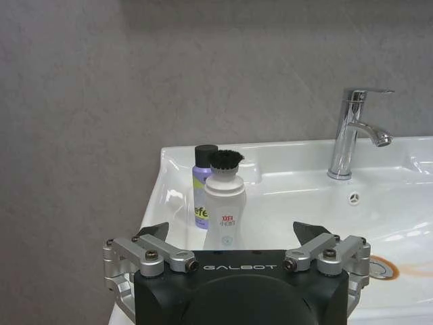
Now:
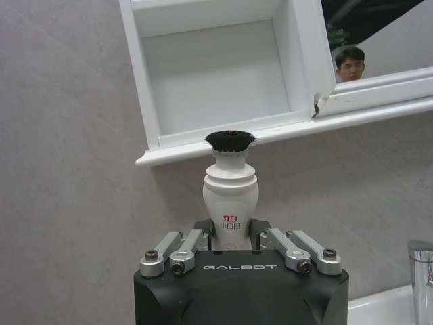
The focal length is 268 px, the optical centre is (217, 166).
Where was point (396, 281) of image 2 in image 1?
[327, 134]
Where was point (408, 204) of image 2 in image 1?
[360, 63]
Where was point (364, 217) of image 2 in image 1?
[315, 66]
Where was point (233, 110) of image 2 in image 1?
out of view
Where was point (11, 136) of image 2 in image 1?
out of view
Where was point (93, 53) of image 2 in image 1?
out of view
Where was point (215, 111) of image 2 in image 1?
out of view
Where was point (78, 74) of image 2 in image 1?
out of view
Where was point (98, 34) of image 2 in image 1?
out of view
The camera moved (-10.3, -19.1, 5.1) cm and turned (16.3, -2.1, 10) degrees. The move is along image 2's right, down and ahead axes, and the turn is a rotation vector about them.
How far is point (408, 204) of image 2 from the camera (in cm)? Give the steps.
In image 1: (360, 63)
Lens distortion: small
Corrected for the turn = (360, 63) rotated by (-16.3, 2.1, -10) degrees = (349, 120)
Shift in y = 120 − 204 = -84 px
Pixels from centre = 120 − 166 = -46 px
Depth = (focal length × move down − pixels from centre × move ahead) / shift = (268 × (-19.1) − (-46) × 5.1) / (-84) = (-5118.8 − (-234.6)) / (-84) = -4884.2 / (-84) = 58.1 cm
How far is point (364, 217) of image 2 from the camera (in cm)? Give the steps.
In image 1: (315, 66)
Lens distortion: small
Corrected for the turn = (315, 66) rotated by (-16.3, 2.1, -10) degrees = (308, 130)
Shift in y = 130 − 217 = -87 px
Pixels from centre = 130 − 166 = -36 px
Depth = (focal length × move down − pixels from centre × move ahead) / shift = (268 × (-19.1) − (-36) × 5.1) / (-87) = (-5118.8 − (-183.6)) / (-87) = -4935.2 / (-87) = 56.7 cm
